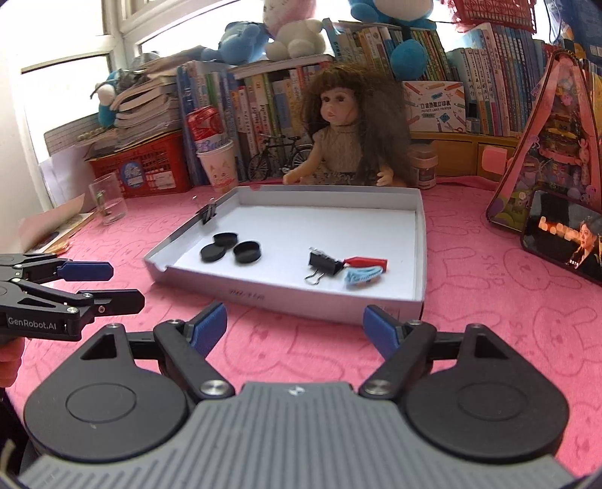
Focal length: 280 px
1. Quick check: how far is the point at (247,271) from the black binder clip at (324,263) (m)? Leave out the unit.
0.088
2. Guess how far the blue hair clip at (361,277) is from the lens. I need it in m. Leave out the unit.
0.263
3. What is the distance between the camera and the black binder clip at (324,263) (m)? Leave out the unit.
0.289
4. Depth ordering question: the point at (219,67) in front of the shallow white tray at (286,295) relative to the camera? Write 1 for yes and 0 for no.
0
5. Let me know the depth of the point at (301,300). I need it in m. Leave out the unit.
0.229
